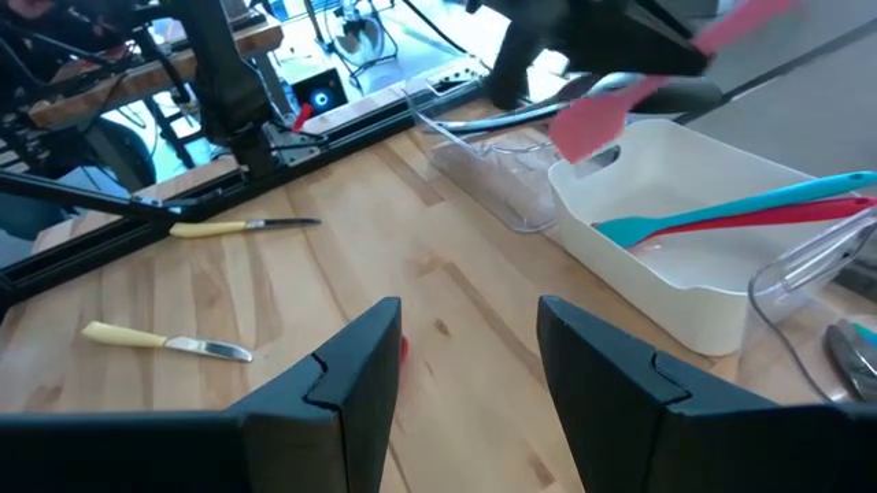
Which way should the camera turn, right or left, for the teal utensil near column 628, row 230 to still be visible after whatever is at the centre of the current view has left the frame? right
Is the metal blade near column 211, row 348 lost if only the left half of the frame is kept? no
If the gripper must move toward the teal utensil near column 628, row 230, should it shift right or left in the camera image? right
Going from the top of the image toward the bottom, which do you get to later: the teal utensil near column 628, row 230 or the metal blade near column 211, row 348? the metal blade
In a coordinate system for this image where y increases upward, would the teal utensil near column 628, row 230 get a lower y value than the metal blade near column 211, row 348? no
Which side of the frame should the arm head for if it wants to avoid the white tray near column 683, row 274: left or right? left
